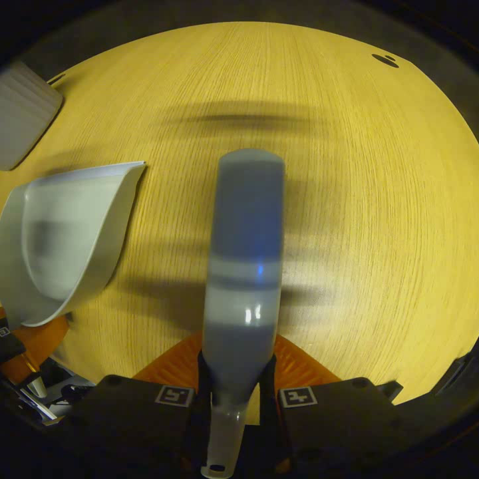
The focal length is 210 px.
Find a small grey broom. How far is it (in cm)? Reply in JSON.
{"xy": [244, 253], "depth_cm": 9.3}
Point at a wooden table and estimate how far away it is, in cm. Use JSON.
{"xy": [394, 220], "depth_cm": 13.8}
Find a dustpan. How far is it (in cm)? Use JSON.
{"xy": [63, 240], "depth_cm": 16.8}
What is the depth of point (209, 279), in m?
0.100
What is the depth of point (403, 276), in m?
0.135
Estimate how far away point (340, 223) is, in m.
0.144
